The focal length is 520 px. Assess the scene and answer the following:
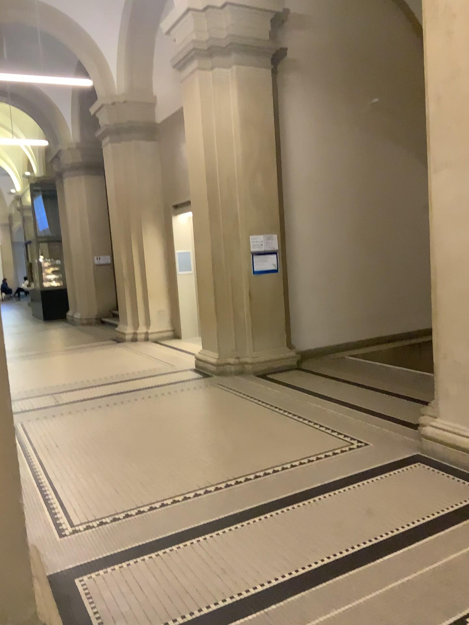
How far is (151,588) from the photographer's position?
8.00 ft

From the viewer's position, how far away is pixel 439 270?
371cm

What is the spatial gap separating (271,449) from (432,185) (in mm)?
2312

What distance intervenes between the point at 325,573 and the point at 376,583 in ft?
0.78

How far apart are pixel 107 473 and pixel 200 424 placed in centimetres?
110

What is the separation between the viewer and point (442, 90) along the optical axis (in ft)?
11.5

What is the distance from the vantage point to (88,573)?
8.57 feet

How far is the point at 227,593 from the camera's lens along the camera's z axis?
2373 millimetres

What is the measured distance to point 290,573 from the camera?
8.19ft

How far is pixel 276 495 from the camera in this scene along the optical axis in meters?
3.33

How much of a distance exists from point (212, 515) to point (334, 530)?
74cm

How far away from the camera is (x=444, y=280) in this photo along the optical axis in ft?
11.8

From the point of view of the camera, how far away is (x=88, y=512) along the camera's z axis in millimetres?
3238

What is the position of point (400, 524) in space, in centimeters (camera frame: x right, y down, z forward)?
(92, 120, 286)

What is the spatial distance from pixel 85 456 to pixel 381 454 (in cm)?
230

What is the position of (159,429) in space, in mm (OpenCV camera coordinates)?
(-670, 1113, 4672)

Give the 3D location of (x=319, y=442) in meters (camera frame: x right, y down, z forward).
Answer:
(0.70, 1.10, 4.20)
